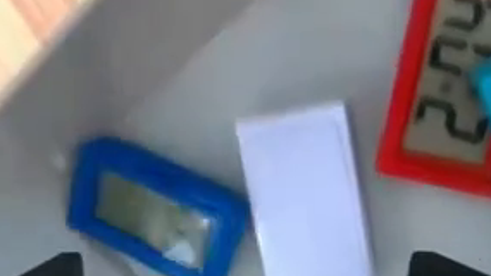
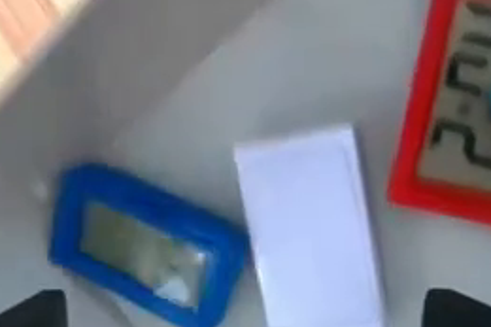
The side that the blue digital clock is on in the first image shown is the left.
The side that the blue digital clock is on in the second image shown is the left.
